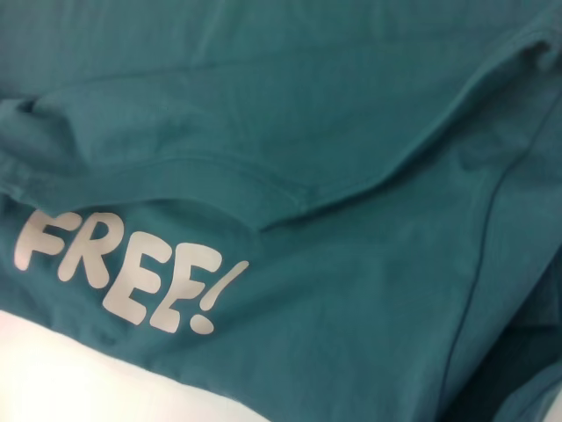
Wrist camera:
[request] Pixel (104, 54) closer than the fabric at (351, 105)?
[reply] no
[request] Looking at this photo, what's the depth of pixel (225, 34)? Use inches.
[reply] 12.9in
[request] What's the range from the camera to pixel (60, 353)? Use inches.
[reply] 14.5in
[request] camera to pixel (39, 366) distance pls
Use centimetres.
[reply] 37.7cm
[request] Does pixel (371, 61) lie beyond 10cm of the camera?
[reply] yes
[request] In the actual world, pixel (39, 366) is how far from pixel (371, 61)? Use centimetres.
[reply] 30.2cm
